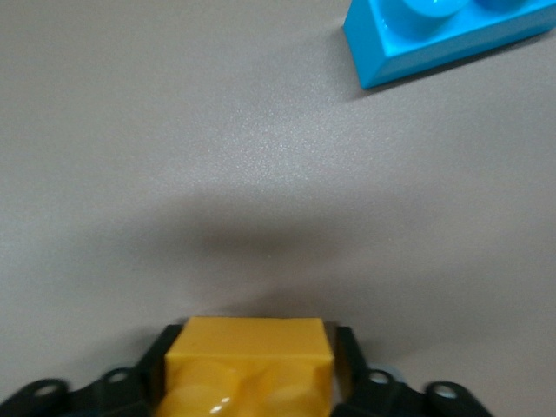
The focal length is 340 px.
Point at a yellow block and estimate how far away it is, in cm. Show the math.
Location: (230, 367)
Opposite edges: (166, 367), (332, 367)
Size in the image = 332 − 166 = 166 px
Physical size ≈ 6.1 cm
Depth = focal length × physical size / size in the image = 340 × 6.1 / 166 = 12.5 cm
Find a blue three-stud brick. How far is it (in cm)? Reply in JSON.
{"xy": [398, 38], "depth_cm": 11.7}
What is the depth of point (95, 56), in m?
0.151
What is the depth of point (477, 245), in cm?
16.0
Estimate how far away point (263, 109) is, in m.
0.154
